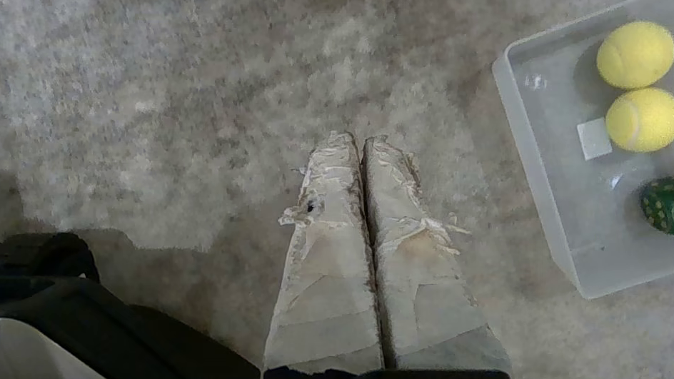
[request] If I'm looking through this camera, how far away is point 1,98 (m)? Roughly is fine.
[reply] Approx. 0.53 m.
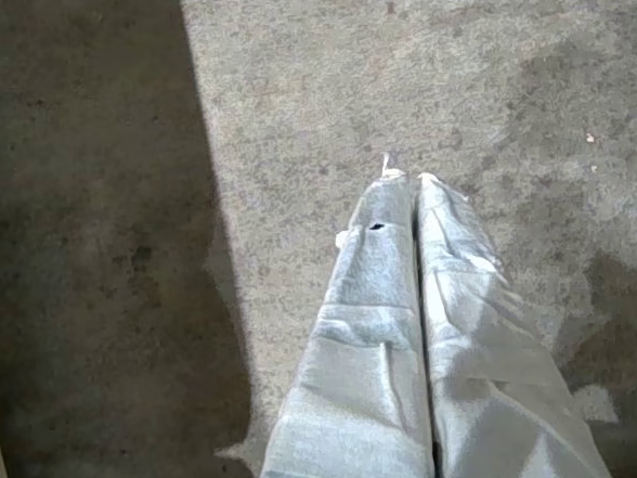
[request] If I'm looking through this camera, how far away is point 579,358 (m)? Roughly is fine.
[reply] Approx. 0.54 m.
